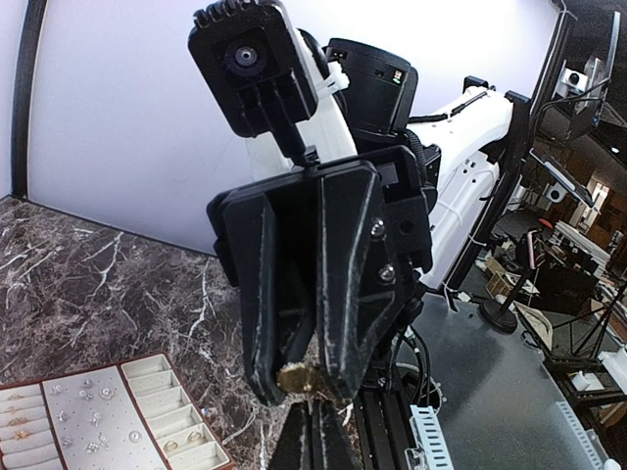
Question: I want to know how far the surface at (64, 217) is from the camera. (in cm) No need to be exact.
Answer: It's about 53 centimeters away.

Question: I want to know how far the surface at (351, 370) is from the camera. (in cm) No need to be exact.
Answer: It's about 8 centimeters away.

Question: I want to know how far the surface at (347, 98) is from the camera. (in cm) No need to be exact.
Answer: It's about 19 centimeters away.

